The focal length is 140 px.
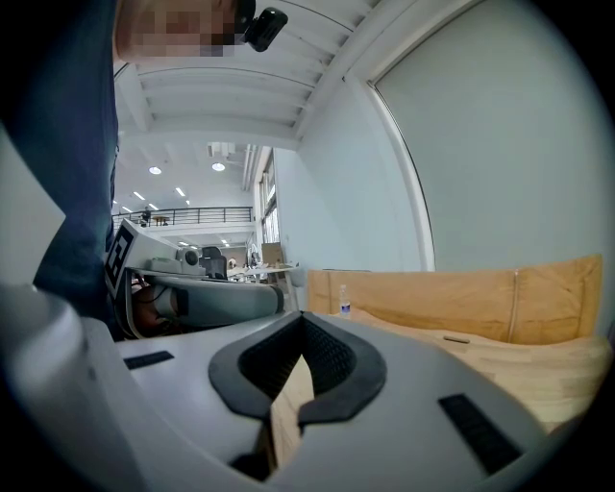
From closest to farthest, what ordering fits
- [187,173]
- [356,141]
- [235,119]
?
[356,141] → [235,119] → [187,173]

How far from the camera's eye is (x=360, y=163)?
954mm

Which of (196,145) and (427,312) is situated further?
(196,145)

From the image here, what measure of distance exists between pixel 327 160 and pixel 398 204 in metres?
0.918

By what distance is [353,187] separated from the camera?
1.059 meters

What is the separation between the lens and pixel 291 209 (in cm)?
234.1

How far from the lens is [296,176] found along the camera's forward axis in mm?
2092

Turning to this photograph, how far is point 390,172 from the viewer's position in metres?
0.740

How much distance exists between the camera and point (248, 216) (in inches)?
281.15

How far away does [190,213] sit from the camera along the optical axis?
664.3cm

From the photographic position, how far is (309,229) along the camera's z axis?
1.778 m

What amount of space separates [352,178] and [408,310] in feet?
3.245

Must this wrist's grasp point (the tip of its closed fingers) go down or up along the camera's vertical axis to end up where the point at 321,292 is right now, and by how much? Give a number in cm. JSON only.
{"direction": "down", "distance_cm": 46.0}

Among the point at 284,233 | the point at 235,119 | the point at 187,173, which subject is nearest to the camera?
the point at 235,119

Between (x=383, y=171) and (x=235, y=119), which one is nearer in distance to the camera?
(x=383, y=171)

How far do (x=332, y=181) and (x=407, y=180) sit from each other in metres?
0.709

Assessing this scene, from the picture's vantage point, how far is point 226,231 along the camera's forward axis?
22.639ft

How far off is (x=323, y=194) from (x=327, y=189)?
0.253ft

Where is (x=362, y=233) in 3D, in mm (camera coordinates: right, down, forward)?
(403, -72, 1013)

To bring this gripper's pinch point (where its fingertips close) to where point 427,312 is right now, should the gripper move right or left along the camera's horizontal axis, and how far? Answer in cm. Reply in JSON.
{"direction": "right", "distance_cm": 60.3}

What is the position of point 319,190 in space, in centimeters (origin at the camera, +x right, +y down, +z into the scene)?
(13.4, -57.8, 152.1)

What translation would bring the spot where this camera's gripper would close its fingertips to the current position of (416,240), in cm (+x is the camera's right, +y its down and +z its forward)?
(57.0, -6.9, 53.8)

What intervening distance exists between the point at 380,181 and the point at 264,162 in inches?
233.68

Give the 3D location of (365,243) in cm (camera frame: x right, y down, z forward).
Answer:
(41.7, -0.2, 99.4)

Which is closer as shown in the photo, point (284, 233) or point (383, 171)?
point (383, 171)

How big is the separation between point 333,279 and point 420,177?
3.408 feet

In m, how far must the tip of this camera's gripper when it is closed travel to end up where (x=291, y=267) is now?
1.755
